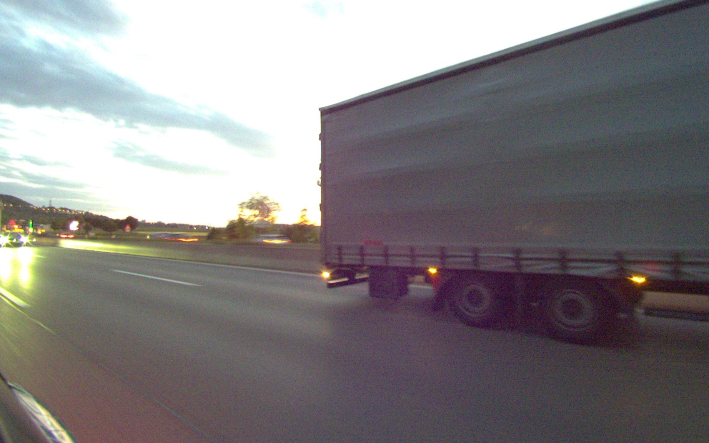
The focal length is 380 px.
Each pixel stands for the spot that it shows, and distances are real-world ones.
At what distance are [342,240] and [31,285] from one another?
9306mm

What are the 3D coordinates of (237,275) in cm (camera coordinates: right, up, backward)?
(-399, -177, -1295)

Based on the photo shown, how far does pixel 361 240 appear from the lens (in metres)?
7.11

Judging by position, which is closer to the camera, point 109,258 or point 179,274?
point 179,274

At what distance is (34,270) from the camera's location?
1455 cm

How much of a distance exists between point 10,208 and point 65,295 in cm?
7929

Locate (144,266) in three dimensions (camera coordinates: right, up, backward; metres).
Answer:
(-9.01, -1.89, -16.31)

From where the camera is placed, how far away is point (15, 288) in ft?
32.5

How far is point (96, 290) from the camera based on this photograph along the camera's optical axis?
9651 millimetres

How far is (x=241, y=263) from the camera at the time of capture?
16.1 meters

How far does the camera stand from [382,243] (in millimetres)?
6796

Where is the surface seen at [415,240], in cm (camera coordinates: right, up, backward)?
(101, -30, -640)

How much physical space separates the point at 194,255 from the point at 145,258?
4.01m

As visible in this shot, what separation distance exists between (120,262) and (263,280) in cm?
1138

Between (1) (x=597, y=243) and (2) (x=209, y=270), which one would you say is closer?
(1) (x=597, y=243)

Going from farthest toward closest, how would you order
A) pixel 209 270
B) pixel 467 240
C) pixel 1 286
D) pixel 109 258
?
pixel 109 258
pixel 209 270
pixel 1 286
pixel 467 240

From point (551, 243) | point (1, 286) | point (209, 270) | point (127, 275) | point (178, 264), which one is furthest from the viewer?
point (178, 264)

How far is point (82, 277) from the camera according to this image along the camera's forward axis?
12.3 meters

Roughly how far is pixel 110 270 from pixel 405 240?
13.1 metres

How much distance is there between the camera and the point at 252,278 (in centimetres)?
1190

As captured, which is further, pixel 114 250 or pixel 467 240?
pixel 114 250

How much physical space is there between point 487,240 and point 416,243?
117 cm

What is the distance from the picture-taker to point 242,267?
15.7 m
